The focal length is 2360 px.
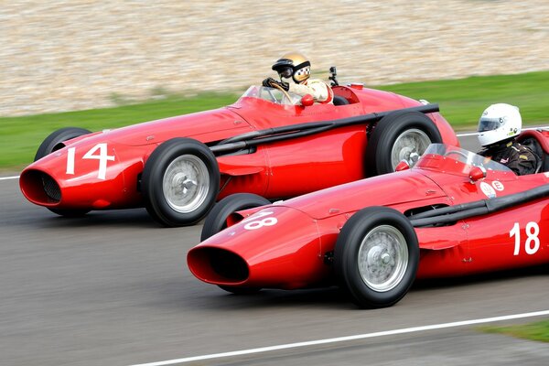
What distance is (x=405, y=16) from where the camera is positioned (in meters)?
49.7

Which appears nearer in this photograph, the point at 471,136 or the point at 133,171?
the point at 133,171

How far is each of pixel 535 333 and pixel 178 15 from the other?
117 ft

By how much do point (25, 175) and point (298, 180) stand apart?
108 inches

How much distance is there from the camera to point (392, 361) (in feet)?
43.0

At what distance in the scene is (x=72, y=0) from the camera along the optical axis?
50687 mm

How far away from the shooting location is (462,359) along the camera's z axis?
13.1m

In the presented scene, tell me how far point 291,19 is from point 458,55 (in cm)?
533

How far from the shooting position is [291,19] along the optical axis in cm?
4909

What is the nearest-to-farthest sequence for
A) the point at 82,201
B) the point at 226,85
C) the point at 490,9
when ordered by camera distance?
1. the point at 82,201
2. the point at 226,85
3. the point at 490,9

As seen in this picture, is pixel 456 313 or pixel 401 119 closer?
pixel 456 313

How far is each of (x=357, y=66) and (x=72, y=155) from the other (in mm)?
21792

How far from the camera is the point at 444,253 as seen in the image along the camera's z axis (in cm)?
1636

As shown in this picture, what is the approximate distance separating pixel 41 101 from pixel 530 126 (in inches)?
408

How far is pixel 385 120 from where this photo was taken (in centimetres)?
2373

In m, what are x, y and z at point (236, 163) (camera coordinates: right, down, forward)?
(-0.37, -0.19, 22.86)

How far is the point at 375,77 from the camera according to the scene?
4197 cm

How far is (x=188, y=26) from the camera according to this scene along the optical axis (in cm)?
4781

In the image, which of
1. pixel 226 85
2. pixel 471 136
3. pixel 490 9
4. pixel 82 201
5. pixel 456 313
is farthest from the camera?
pixel 490 9

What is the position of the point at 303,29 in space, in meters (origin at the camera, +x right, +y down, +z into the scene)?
(0.59, -3.12, 48.09)

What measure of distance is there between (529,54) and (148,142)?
23.2 m

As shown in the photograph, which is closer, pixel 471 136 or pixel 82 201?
pixel 82 201

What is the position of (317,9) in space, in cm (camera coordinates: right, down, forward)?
(93, -371, 5050)
